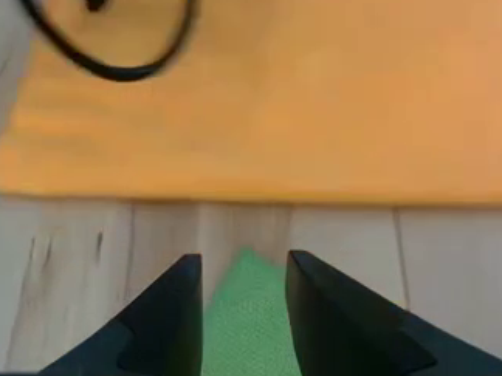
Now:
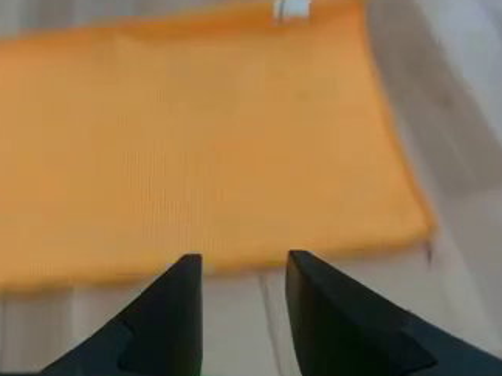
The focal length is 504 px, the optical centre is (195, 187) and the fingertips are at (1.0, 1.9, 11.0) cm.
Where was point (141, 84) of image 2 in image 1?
[298, 4]
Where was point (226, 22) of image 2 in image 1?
out of view
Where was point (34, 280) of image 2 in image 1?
[161, 193]
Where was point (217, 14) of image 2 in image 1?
out of view
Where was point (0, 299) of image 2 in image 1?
[129, 202]
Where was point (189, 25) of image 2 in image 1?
out of view
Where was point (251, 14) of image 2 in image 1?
out of view
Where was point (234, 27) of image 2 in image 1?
out of view
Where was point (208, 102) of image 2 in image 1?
[370, 29]
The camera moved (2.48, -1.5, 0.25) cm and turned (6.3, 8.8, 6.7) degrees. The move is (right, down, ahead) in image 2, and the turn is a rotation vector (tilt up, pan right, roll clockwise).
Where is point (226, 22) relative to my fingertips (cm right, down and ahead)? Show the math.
Same point in image 1: out of view, so can't triangulate
Depth by eye ~ 32.0 cm
Right of the camera = (x - centre x) * depth / focal length = (226 - 195) * 32.0 / 504 = 2.0 cm
Down from the camera = (y - centre y) * depth / focal length = (22 - 187) * 32.0 / 504 = -10.5 cm
Offset = (right, down, depth) - fingertips = (2.0, -10.5, 32.0) - (1.0, 1.9, 11.0) = (1.0, -12.4, 21.0) cm
Would closing now pinch that exact spot? no
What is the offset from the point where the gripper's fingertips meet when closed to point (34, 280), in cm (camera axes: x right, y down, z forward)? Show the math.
Same point in image 1: (161, 193)
Lens distortion: small
Corrected for the turn = (161, 193) rotated by (-6.3, -8.8, -6.7) degrees = (86, 258)
Parallax in x = 86 - 34 = 52 px
Pixels from centre = 86 - 195 = -109 px
Depth = (focal length * move right - pixels from centre * move ahead) / parallax = (504 * 2.48 - (-109) * 0.25) / 52 = (1249.92 - (-27.25)) / 52 = 1277.17 / 52 = 24.6 cm
Right of the camera = (x - centre x) * depth / focal length = (34 - 195) * 24.6 / 504 = -7.9 cm
Down from the camera = (y - centre y) * depth / focal length = (280 - 187) * 24.6 / 504 = 4.5 cm
Offset = (right, down, depth) - fingertips = (-7.9, 4.5, 24.6) - (1.0, 1.9, 11.0) = (-8.9, 2.6, 13.6) cm
Would closing now pinch that exact spot? no
